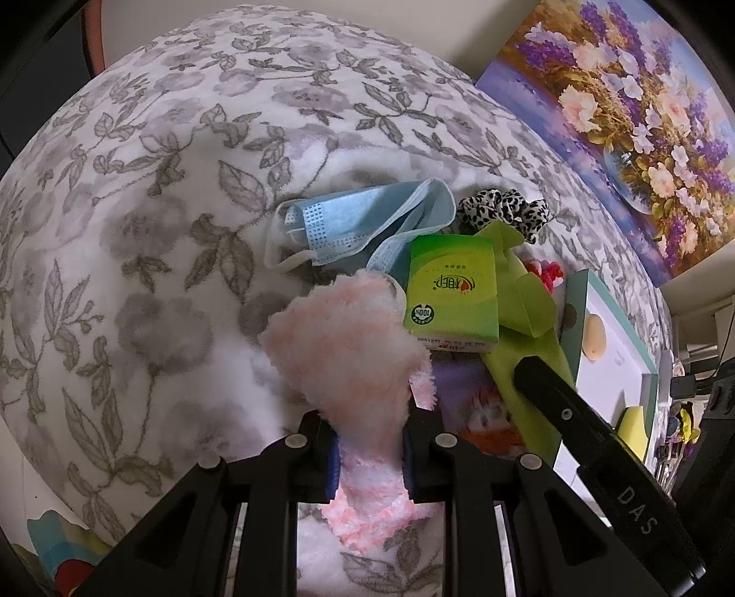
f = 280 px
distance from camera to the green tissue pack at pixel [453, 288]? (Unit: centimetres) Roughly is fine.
approximately 14 centimetres
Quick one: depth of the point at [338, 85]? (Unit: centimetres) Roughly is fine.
approximately 22 centimetres
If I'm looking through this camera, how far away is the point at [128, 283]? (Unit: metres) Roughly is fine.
approximately 0.13 metres
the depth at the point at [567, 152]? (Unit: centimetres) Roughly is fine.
approximately 32 centimetres
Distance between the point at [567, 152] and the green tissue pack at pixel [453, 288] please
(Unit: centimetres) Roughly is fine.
approximately 44 centimetres
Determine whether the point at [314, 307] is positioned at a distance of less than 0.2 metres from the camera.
yes
